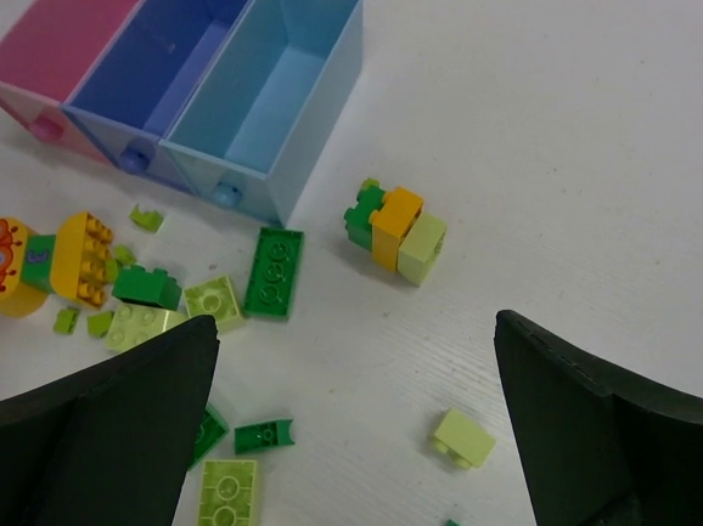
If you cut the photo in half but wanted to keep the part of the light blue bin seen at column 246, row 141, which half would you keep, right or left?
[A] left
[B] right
[A] left
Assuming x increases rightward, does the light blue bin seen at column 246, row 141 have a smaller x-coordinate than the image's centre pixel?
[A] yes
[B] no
[A] yes
